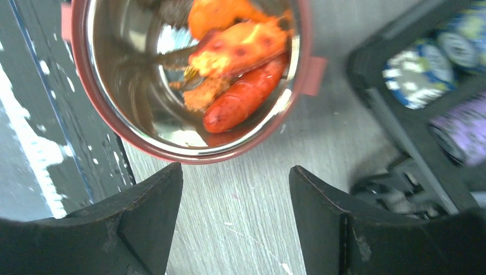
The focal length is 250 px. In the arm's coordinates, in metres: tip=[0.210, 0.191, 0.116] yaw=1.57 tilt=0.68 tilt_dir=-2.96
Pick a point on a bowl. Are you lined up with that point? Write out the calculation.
Bowl: at (117, 31)
Going straight down, the gripper lands at: (251, 137)
Offset right in the image ≈ -0.090 m
Offset up in the image ≈ 0.088 m
Image right, in the arm's axes = (cos(yaw), sin(yaw)) = (cos(1.57), sin(1.57)) = (0.001, 1.000)
Image up, in the arm's axes = (-sin(yaw), cos(yaw)) = (-1.000, 0.001)
Move = offset right × image right + offset up × image up = -0.090 × (0.001, 1.000) + 0.088 × (-1.000, 0.001) = (-0.088, -0.090) m
New position = tip + move = (0.210, 0.191) + (-0.088, -0.090) = (0.122, 0.101) m
Distance to move = √((-0.088)² + (-0.090)²) = 0.126 m
Lined up (within 0.02 m)? 0.126 ≥ 0.02, so no
